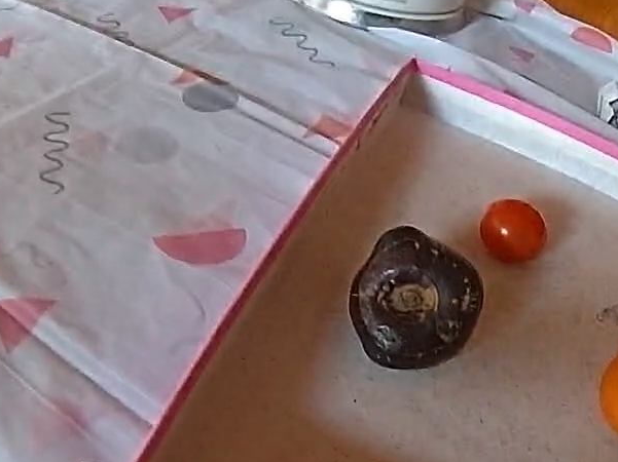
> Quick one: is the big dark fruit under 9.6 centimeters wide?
yep
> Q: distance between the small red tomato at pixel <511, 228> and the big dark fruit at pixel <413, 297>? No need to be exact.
8 centimeters
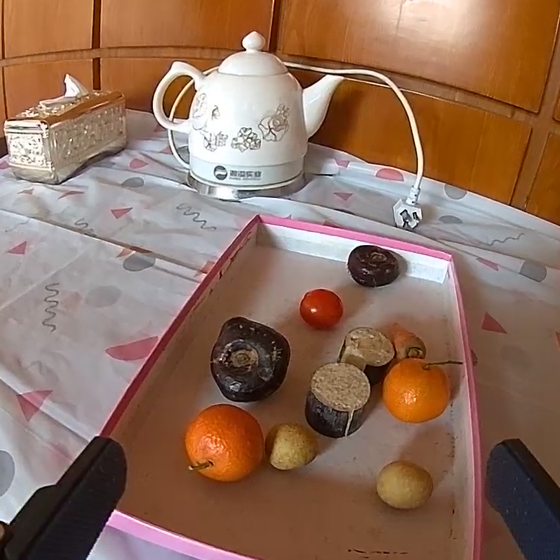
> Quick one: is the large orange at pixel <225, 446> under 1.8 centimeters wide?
nope
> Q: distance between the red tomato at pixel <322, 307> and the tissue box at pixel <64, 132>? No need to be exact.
45 centimeters
